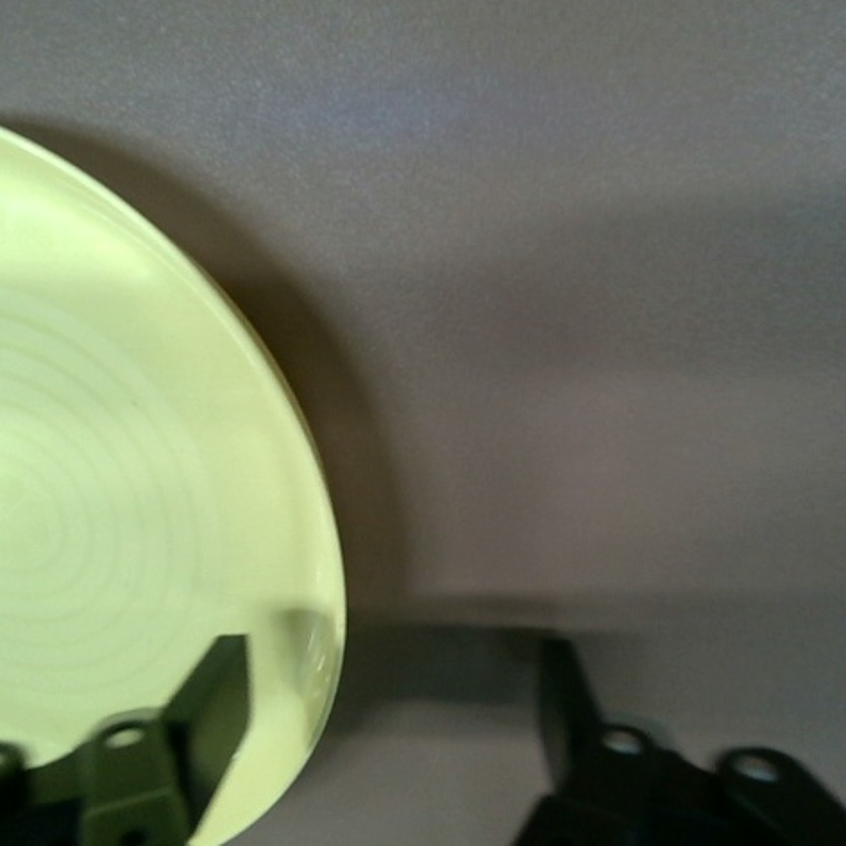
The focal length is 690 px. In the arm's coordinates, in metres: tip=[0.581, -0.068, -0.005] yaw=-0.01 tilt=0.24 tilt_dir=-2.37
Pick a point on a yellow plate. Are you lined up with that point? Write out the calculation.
Yellow plate: pixel (45, 490)
Going straight down, the gripper lands at: (398, 671)
Offset right in the picture ≈ -0.079 m
Offset up in the picture ≈ 0.044 m
Picture right, in the arm's axes = (cos(yaw), sin(yaw)) = (cos(-0.01), sin(-0.01)) = (1.000, -0.010)
Picture up, in the arm's axes = (-sin(yaw), cos(yaw)) = (0.010, 1.000)
Move = offset right × picture right + offset up × picture up = -0.079 × (1.000, -0.010) + 0.044 × (0.010, 1.000) = (-0.079, 0.045) m
New position = tip + move = (0.581, -0.068) + (-0.079, 0.045) = (0.502, -0.023) m
Distance to move = √((-0.079)² + 0.045²) = 0.091 m
Lined up (within 0.02 m)? 0.091 ≥ 0.02, so no
